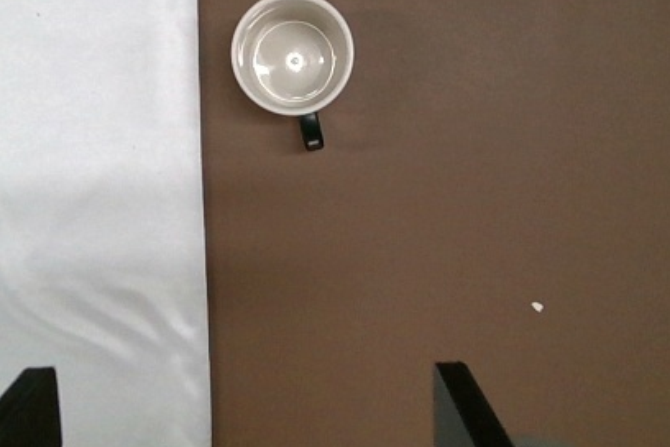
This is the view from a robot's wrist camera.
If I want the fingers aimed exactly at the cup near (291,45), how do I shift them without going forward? right 0.016 m, then up 0.099 m
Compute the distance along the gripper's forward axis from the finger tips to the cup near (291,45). 0.417 m
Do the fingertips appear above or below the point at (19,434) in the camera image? above
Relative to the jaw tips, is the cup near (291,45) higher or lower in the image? higher
